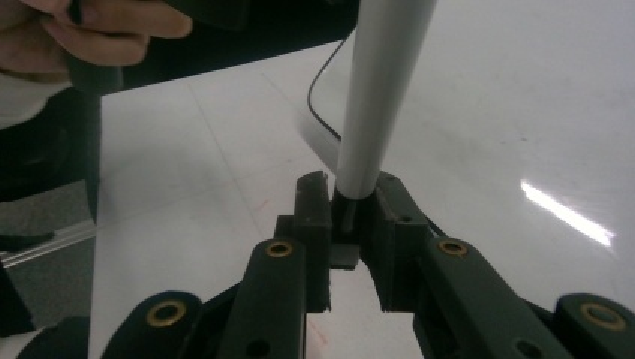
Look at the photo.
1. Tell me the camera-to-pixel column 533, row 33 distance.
roughly 18.0 cm
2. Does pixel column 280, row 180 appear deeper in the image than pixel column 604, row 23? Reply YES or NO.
YES
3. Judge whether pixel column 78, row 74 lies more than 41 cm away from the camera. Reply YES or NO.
NO
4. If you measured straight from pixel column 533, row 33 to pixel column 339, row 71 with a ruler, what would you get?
roughly 14.6 cm
